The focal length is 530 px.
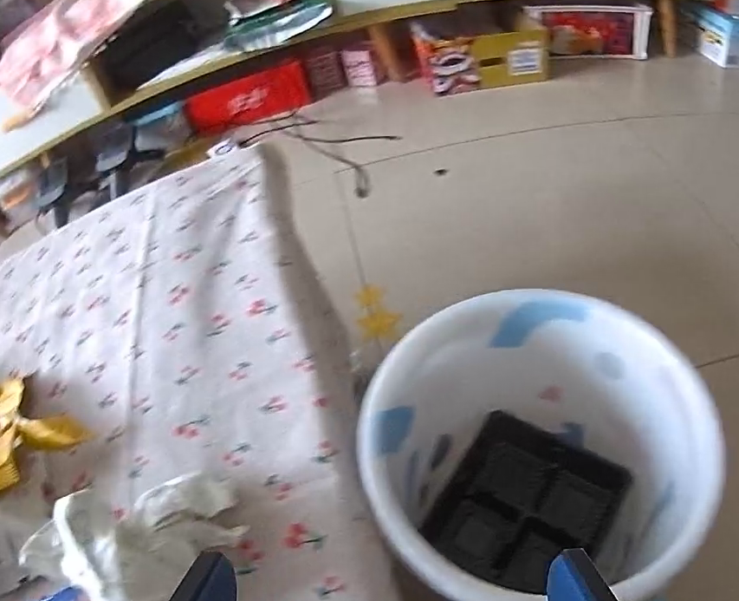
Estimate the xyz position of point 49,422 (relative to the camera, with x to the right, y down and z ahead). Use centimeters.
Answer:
(-18.6, 6.0, 26.3)

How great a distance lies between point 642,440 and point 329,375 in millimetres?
201

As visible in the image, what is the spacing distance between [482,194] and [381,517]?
722 mm

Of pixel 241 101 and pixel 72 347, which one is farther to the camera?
pixel 241 101

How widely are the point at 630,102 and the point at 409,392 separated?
3.419ft

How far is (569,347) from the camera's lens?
31.9 cm

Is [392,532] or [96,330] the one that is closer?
[392,532]

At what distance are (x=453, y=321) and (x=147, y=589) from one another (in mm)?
212

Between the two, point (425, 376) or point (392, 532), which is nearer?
point (392, 532)

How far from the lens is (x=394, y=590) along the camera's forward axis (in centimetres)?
20.7

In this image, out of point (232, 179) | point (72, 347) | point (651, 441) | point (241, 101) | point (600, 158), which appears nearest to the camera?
point (651, 441)

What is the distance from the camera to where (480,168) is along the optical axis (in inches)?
36.20

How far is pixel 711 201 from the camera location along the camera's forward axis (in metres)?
0.783

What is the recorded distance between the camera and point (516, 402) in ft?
1.197

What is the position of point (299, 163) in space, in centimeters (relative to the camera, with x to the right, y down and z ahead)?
(-13.9, -27.8, 104.3)

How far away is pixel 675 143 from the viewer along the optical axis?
0.909m

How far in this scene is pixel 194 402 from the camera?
28.5 cm

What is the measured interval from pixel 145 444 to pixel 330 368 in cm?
11.4

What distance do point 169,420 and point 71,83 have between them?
1.063m

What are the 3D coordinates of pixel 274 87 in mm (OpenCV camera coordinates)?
(-222, -512, 1181)

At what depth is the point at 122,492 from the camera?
0.254 m

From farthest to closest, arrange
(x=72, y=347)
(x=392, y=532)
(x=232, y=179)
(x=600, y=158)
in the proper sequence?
(x=600, y=158) → (x=232, y=179) → (x=72, y=347) → (x=392, y=532)

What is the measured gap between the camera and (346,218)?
2.919ft
